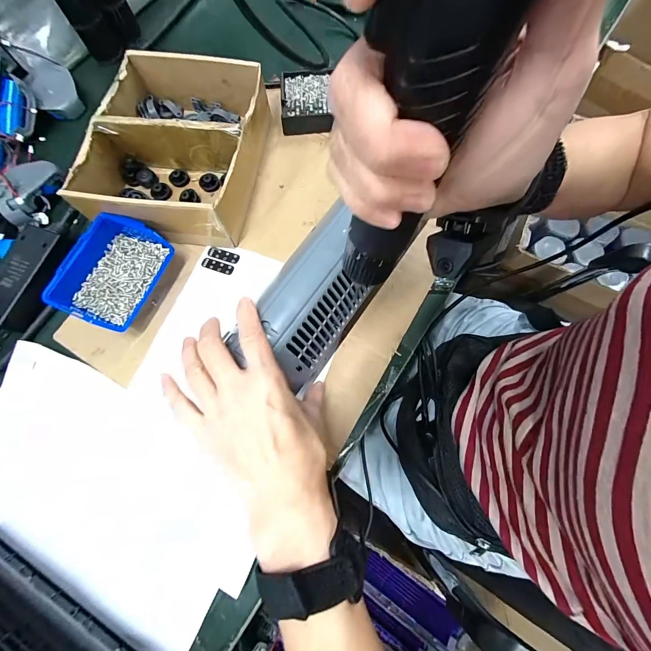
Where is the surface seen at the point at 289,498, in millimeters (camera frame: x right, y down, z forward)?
(-21, 104, 191)

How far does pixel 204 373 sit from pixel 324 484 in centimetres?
11.0

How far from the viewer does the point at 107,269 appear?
0.345 m

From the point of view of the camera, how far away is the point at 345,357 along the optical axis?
0.323 metres

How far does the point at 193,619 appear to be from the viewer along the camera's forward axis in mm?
266

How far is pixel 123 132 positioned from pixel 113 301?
19.0 cm

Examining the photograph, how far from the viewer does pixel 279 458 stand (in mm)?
198

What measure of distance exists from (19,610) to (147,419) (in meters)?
0.167

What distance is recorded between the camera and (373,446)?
44.8 centimetres

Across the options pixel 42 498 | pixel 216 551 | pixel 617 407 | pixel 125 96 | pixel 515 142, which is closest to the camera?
pixel 515 142

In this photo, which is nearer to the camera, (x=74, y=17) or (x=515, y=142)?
(x=515, y=142)

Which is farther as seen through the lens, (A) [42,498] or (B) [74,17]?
(B) [74,17]

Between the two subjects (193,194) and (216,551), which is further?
(193,194)

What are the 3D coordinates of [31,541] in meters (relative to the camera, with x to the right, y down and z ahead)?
(-0.267, 0.196, 0.288)

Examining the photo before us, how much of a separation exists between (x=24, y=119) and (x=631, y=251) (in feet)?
2.764

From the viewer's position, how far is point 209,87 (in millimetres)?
392

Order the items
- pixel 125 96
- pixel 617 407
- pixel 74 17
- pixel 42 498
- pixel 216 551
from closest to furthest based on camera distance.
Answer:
1. pixel 617 407
2. pixel 216 551
3. pixel 42 498
4. pixel 125 96
5. pixel 74 17

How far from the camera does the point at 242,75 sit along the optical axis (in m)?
0.369

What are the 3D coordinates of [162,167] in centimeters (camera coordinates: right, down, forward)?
(-20.3, -19.8, 39.7)

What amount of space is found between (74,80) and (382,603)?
957 mm

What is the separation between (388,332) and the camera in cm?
32.8

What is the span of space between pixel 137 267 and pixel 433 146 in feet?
1.096

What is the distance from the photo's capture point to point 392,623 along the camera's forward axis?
1.788 ft
